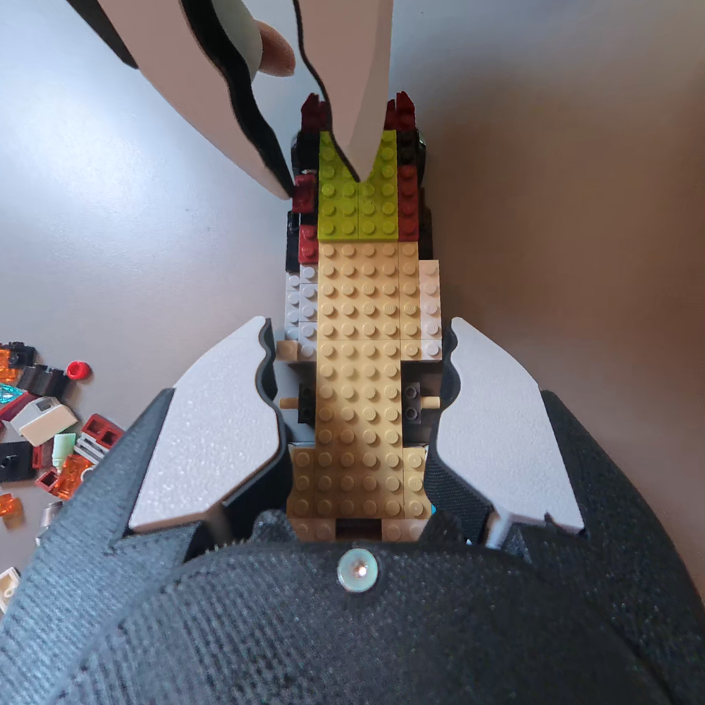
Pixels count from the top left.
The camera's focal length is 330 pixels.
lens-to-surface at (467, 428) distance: 0.078 m
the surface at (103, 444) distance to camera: 0.143 m
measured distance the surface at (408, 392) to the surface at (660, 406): 0.108 m
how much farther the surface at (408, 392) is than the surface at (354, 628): 0.087 m
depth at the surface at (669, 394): 0.139 m
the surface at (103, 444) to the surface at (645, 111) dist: 0.293 m
